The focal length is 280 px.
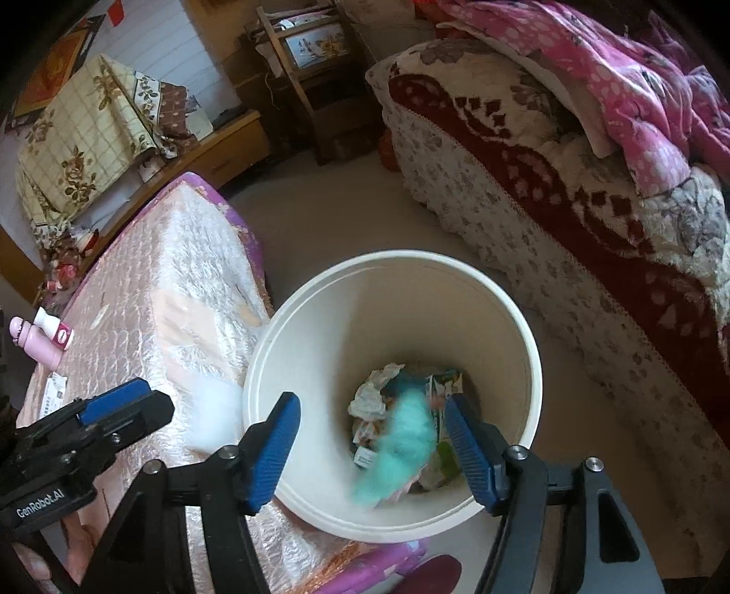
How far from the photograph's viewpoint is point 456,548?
0.378m

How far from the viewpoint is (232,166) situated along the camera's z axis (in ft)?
3.721

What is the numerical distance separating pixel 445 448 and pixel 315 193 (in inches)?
43.14

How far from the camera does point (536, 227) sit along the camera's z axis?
0.357 m

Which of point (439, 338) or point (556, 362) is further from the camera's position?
point (556, 362)

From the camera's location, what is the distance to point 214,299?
349 mm

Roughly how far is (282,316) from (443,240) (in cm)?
60.8

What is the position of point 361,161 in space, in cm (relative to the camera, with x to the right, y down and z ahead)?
(-4.0, -73.4, 114.0)

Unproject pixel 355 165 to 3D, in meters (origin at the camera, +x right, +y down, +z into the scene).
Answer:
(-0.064, -0.705, 1.132)

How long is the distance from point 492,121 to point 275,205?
3.480ft

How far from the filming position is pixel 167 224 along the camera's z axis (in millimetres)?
355

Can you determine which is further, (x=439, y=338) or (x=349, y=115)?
(x=349, y=115)

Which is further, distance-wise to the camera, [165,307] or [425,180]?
[425,180]

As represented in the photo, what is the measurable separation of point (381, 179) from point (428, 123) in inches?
22.94

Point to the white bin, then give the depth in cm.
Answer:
(497, 315), 23.1 cm

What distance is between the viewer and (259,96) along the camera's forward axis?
1.108 meters

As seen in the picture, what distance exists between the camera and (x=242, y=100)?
108.6 cm

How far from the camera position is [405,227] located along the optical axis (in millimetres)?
832

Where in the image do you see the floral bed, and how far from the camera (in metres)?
(525, 183), 0.309 metres

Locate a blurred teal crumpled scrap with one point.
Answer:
(402, 443)
